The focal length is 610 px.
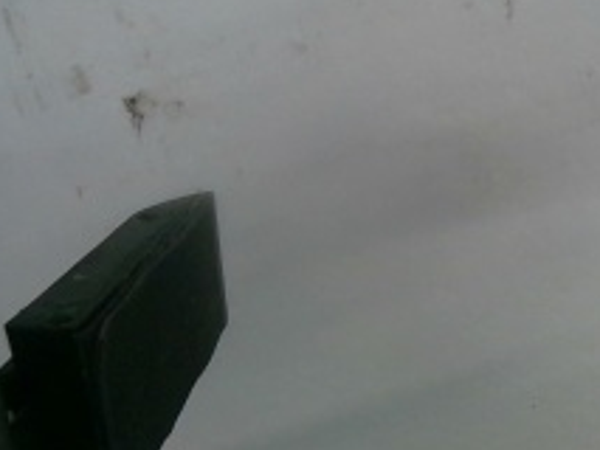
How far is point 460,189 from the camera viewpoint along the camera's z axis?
5.63 inches

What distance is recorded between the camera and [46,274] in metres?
0.156

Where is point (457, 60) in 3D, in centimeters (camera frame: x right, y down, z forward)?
(3.7, -3.9, 13.8)

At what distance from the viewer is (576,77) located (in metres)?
0.135

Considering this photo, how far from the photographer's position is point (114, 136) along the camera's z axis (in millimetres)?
149

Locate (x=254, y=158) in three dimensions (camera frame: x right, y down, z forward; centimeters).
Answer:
(-1.0, -1.6, 14.6)

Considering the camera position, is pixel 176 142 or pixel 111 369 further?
pixel 176 142

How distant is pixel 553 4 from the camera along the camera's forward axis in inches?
5.24

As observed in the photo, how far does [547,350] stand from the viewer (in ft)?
0.486

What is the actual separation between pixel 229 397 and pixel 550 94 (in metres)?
0.107

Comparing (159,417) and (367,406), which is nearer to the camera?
(159,417)

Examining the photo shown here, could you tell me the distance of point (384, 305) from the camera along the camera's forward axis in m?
0.150

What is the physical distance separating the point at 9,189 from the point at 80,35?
39 millimetres

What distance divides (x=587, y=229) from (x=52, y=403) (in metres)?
0.121

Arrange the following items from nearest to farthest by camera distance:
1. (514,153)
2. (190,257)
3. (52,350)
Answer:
(52,350) → (190,257) → (514,153)

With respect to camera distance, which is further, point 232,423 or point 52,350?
point 232,423

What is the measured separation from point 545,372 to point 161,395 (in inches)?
4.05

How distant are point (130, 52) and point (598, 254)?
121 mm

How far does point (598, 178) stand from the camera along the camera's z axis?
13.9 cm

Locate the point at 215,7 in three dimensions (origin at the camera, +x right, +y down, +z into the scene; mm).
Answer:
(-19, -50, 141)

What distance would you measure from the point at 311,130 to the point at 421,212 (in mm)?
32

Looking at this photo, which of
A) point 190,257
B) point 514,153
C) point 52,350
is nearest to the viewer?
point 52,350

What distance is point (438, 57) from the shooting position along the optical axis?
13.8 cm
